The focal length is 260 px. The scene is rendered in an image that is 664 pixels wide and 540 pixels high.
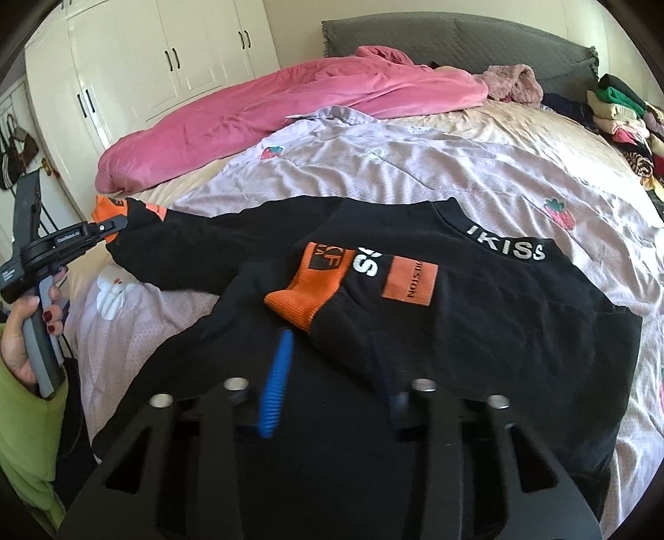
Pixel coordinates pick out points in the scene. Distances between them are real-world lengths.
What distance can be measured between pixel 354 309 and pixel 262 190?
277mm

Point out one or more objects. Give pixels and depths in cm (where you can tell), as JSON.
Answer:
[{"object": "grey headboard", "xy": [456, 38]}, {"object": "pink duvet", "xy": [290, 104], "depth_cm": 63.9}, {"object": "small black sweatshirt", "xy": [477, 353], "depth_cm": 16.0}, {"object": "lilac sheet", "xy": [415, 165], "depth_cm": 34.3}]

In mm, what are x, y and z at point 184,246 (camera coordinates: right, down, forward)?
(-187, -33, 286)

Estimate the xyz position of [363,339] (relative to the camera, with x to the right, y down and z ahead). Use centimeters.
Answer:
(2.3, 4.7, 17.4)

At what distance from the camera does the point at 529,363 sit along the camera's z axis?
0.464ft

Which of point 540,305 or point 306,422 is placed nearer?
point 306,422

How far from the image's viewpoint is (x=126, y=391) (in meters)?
0.166

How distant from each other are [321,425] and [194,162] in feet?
2.591

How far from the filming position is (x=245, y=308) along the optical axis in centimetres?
21.5

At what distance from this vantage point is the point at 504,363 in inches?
5.84

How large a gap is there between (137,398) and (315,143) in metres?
0.554

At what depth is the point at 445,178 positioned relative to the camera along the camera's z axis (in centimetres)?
31.4

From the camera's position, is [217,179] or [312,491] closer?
[312,491]

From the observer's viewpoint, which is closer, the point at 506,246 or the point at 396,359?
the point at 396,359

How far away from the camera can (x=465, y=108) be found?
27.23 inches

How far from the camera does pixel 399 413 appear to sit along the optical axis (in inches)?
2.69

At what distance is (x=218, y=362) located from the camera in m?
0.175

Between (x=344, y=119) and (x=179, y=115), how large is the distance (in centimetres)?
76.1
